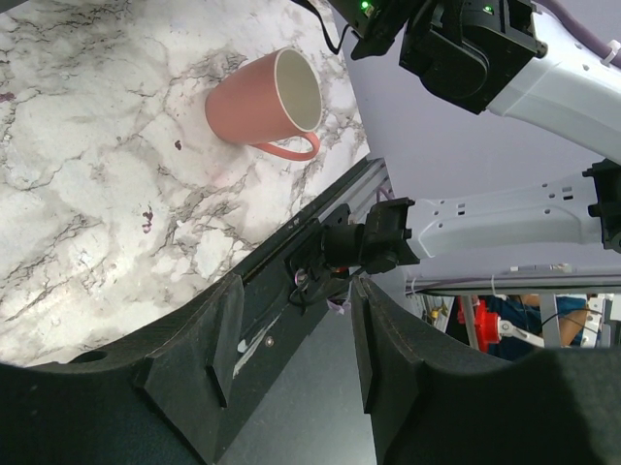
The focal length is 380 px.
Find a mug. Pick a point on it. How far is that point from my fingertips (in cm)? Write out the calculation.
Where the fingertips would meet: pixel (296, 285), depth ~ 14.9 cm
Mug: pixel (268, 102), depth ~ 34.8 cm
Forward = object depth - fingertip depth = 34.8 - 14.9 = 19.9 cm
Right of the fingertips ~ -3.5 cm
Down from the fingertips ~ -14.3 cm
Straight-line distance = sqrt(forward**2 + right**2 + down**2) = sqrt(19.9**2 + (-3.5)**2 + (-14.3)**2) = 24.8 cm
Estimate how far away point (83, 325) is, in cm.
28.3
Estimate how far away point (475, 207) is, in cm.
42.6
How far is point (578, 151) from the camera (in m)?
0.629
